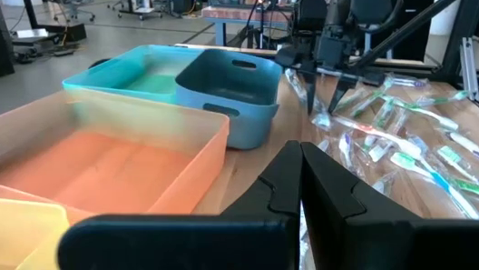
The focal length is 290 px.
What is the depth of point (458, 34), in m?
0.682
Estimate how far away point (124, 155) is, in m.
0.392
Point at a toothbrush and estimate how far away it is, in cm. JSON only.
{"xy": [402, 160], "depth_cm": 39.9}
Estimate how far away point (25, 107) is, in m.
0.382
